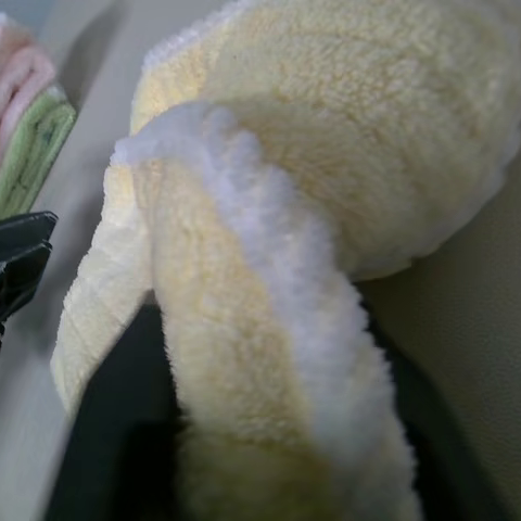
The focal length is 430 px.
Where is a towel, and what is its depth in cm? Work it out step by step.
Location: (45, 127)
Edge pixels: (4, 160), (42, 182)
Size in the image = sqrt((42 - 4)**2 + (182 - 160)**2) = 44 px
Actual size ~ 3.2 cm
Distance = focal length * actual size / size in the image = 430 * 3.2 / 44 = 31.3 cm
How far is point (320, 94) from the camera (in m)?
0.066
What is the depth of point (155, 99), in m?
0.120
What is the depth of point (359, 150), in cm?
6.3
